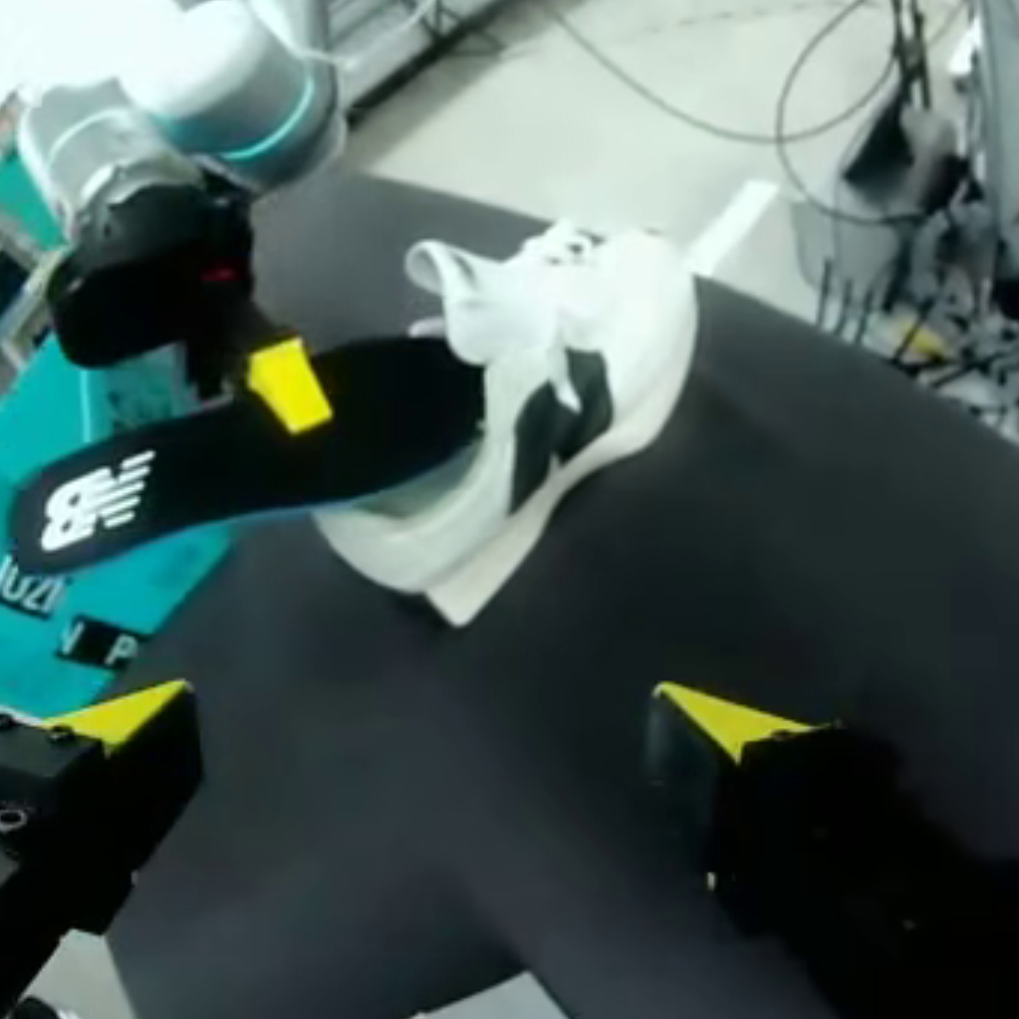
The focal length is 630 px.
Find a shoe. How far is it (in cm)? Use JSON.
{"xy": [581, 330], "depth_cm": 34.8}
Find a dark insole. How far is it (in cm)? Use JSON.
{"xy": [407, 404], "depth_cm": 30.6}
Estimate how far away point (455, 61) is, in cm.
298.9
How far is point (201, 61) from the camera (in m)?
0.329
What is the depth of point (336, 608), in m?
0.430
